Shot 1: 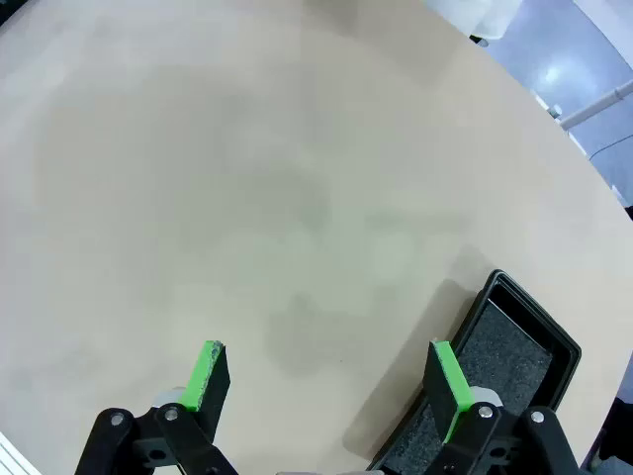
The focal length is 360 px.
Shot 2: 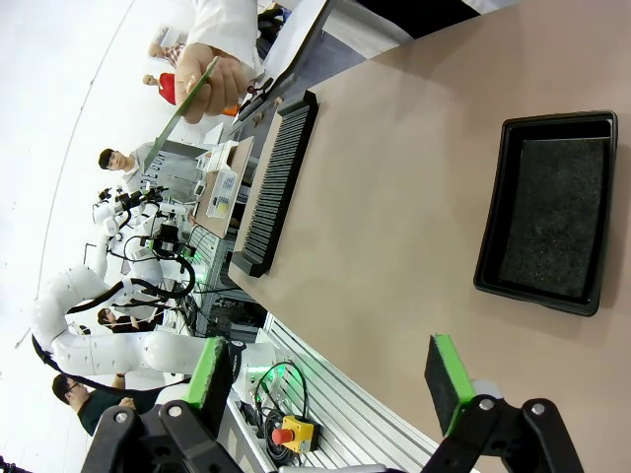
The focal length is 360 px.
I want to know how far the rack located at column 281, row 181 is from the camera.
86.6 cm

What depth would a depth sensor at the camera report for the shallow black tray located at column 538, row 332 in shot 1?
26.3 cm

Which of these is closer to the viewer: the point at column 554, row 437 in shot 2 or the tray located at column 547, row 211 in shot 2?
The point at column 554, row 437 in shot 2

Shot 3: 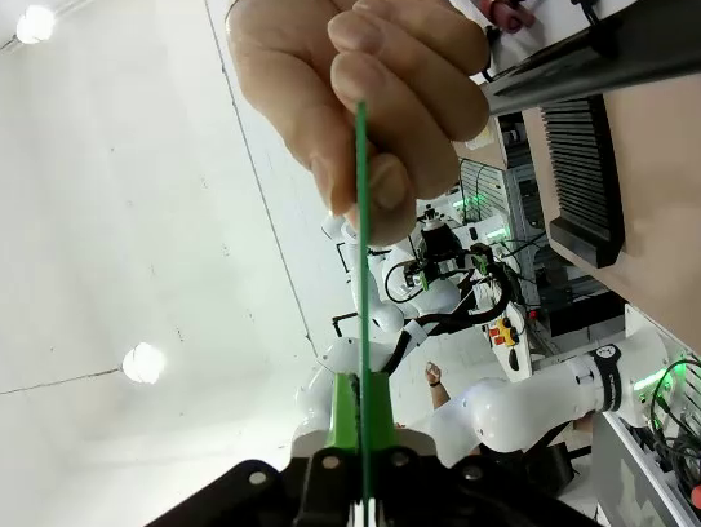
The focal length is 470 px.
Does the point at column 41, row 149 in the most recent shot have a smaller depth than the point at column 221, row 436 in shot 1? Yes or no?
No

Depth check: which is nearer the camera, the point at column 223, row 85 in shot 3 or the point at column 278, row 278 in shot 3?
The point at column 223, row 85 in shot 3

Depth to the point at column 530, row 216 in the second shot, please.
31.7 cm

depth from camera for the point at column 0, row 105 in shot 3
410.1 cm

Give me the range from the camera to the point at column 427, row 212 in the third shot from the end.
27.7 cm

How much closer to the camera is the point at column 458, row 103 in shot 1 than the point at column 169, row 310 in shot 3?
490.2 cm

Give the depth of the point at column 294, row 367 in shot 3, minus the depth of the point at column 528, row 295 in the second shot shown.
525.5 cm

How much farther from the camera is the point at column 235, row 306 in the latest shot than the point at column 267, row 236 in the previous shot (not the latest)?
437.2 cm

